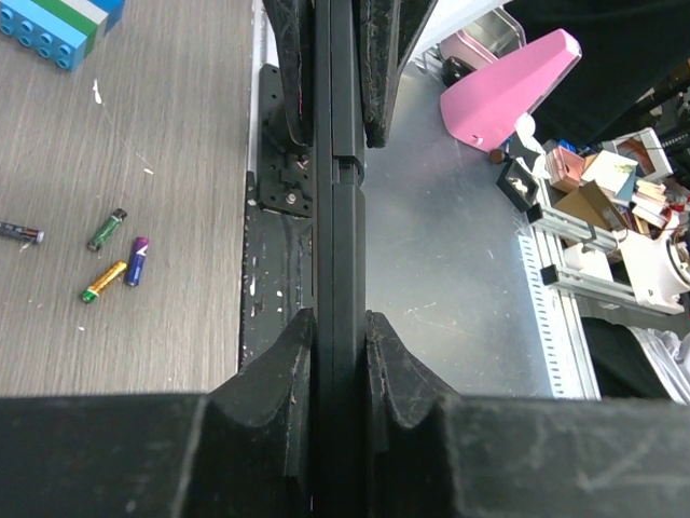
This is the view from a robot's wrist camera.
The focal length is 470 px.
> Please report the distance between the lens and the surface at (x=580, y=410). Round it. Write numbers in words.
three centimetres
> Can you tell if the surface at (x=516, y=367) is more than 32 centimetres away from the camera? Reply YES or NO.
YES
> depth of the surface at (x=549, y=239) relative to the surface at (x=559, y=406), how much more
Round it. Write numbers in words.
seventy-eight centimetres
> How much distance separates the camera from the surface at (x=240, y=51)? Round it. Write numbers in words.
fifty-seven centimetres
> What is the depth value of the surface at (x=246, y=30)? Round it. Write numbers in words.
fifty-nine centimetres
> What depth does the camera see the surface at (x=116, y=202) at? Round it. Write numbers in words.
forty-one centimetres
